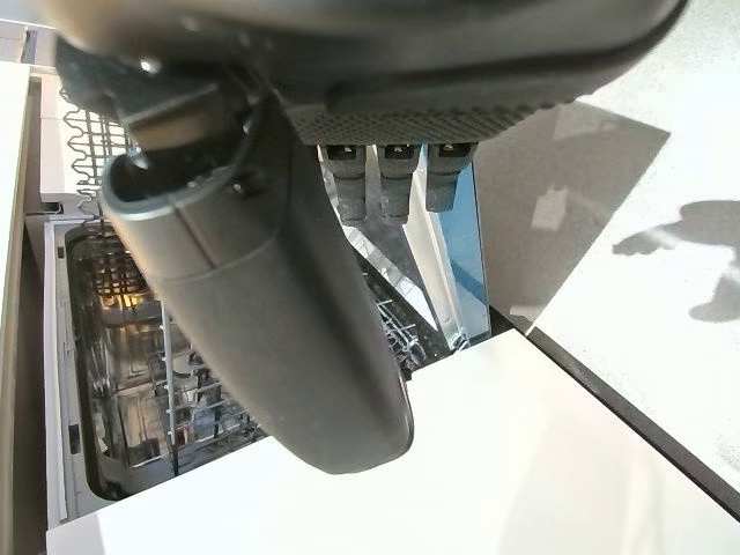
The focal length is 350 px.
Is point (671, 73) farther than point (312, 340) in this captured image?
Yes

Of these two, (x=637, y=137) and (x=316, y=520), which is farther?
(x=637, y=137)

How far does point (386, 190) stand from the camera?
162mm

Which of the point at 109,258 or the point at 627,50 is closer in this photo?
the point at 627,50

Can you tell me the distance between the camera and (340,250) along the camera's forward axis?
69mm

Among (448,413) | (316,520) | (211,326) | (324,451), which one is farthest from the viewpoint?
(448,413)

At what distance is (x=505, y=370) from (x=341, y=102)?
57.5 cm

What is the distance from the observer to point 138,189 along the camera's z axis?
0.181 ft

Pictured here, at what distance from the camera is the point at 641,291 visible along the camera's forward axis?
0.533 m

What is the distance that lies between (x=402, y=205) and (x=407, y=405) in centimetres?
10.2

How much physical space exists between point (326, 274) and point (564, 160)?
66.2 cm

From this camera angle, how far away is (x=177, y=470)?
37.4 centimetres

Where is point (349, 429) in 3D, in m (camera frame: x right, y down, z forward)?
(-0.004, 0.033, 0.083)

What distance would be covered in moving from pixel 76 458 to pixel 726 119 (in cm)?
79.9

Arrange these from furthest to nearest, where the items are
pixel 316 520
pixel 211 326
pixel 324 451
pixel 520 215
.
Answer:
pixel 520 215 → pixel 316 520 → pixel 324 451 → pixel 211 326

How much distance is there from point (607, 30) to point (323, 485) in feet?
1.410

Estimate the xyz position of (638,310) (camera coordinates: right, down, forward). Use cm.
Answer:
(41.6, 3.2, 54.1)

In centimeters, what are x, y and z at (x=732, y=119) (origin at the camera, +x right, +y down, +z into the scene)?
(43.7, -20.3, 41.3)

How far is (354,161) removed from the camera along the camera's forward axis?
13.7 cm

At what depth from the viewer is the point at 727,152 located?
423 mm

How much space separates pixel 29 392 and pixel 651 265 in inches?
31.08

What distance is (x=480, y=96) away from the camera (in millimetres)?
71

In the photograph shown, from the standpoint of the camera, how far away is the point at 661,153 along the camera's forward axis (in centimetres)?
48.1
